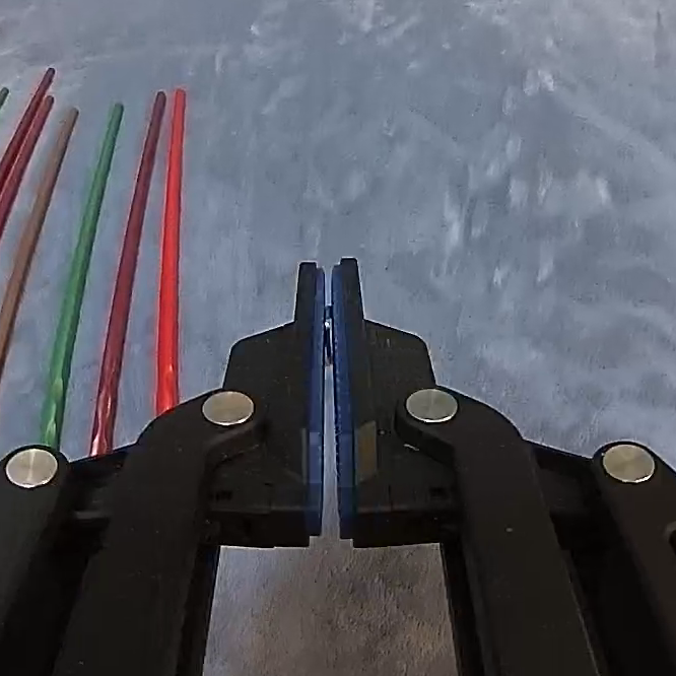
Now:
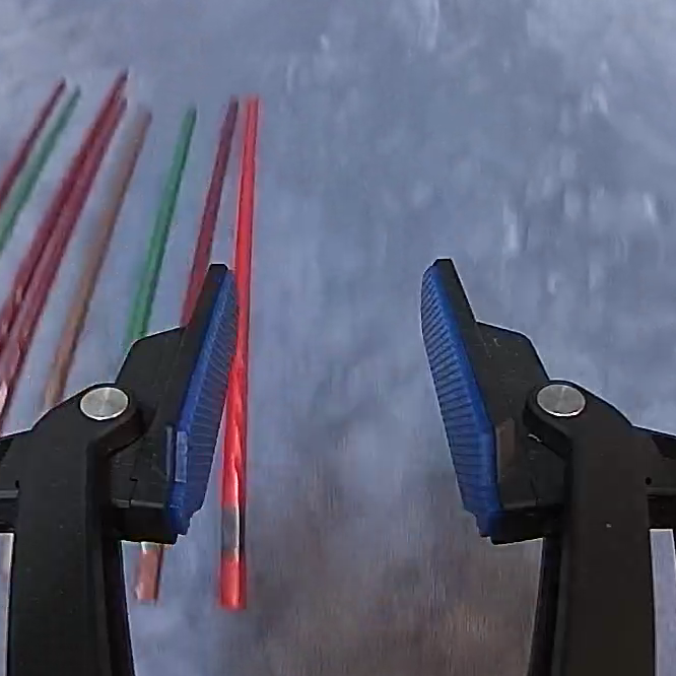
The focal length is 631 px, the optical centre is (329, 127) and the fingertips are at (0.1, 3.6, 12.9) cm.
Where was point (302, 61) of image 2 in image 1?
[232, 49]
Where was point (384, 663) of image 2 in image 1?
out of view
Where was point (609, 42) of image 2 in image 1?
[556, 17]
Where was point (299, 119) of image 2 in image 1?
[229, 109]
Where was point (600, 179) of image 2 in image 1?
[548, 160]
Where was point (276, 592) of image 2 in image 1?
[219, 610]
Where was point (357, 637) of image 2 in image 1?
[307, 657]
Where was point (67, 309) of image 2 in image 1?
out of view
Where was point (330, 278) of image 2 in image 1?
[262, 275]
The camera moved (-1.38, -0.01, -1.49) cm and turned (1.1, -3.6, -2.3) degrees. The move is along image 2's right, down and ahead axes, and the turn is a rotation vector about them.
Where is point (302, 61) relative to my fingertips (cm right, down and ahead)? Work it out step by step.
In image 1: (232, 49)
Lens distortion: small
Corrected for the turn = (232, 49) rotated by (-1.1, 3.6, 2.3) degrees = (275, 59)
Disparity in x = 275 − 302 = -27 px
Pixels from centre = 275 − 329 = -54 px
Depth = (focal length × move right − pixels from centre × move ahead) ÷ disparity = (631 × (-1.38) − (-54) × (-1.49)) ÷ (-27) = (-870.78 − 80.46) ÷ (-27) = -951.24 ÷ (-27) = 35.2 cm
Right of the camera = (x − centre x) × depth ÷ focal length = (302 − 329) × 35.2 ÷ 631 = -1.5 cm
Down from the camera = (y − centre y) × depth ÷ focal length = (61 − 127) × 35.2 ÷ 631 = -3.7 cm
From the fingertips = (right, down, depth) − fingertips = (-1.5, -3.7, 35.2) − (0.1, 3.6, 12.9) = (-1.6, -7.3, 22.3) cm
Between the fingers? no
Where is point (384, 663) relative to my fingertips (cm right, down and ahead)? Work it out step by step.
In image 1: out of view, so can't triangulate
Depth ≈ 15.1 cm
Right of the camera ≈ 1.8 cm
Down from the camera ≈ 17.7 cm
From the fingertips = (right, down, depth) − fingertips = (1.8, 17.7, 15.1) − (0.1, 3.6, 12.9) = (1.7, 14.1, 2.2) cm
Between the fingers? no
